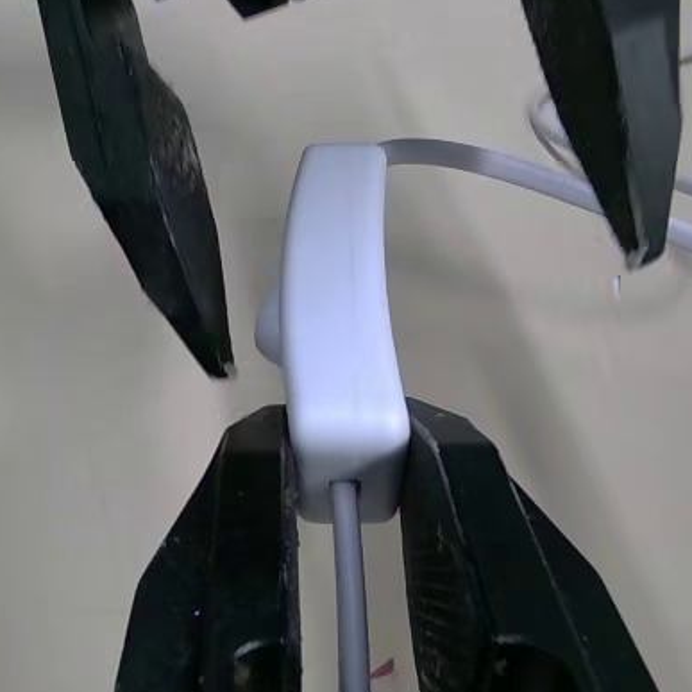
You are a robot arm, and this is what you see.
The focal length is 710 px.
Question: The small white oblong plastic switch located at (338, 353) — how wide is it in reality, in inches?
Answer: 0.6 inches

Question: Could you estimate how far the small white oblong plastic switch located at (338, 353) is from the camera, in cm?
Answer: 8.9 centimeters

